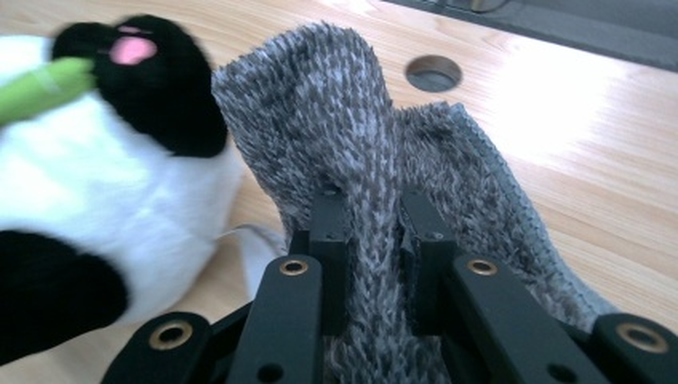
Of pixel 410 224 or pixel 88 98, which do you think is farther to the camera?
pixel 88 98

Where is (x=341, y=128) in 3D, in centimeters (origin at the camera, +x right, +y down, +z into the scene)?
(0.1, -1.6, 8.9)

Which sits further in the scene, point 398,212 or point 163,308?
point 163,308

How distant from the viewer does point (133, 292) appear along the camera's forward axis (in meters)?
0.168

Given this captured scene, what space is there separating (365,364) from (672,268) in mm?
231

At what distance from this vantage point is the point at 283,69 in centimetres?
9.2

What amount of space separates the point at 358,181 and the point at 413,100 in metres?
0.223

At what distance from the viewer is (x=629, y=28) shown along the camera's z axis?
128.5 cm

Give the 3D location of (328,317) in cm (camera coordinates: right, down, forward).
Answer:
(-0.2, 2.8, 7.8)

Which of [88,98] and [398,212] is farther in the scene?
[88,98]

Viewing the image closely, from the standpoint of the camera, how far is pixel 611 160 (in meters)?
0.247

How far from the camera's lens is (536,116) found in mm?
273

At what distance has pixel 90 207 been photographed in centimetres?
14.9

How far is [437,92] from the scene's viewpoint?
0.297m

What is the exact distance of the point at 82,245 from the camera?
0.146 meters

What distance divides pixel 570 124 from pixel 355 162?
0.254 m

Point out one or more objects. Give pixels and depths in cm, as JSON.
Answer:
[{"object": "knitted cloth", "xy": [320, 96], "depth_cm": 9.0}, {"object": "panda", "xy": [96, 184], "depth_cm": 15.1}]
